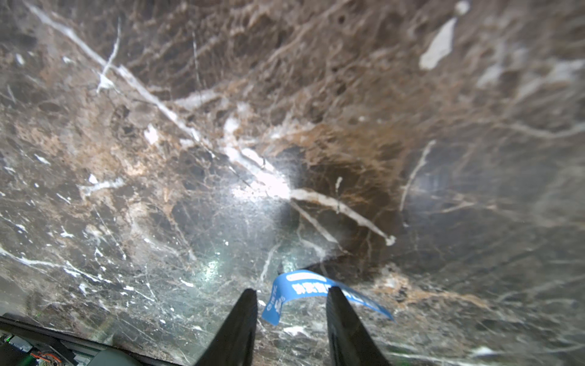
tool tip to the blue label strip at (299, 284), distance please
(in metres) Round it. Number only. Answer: 0.02
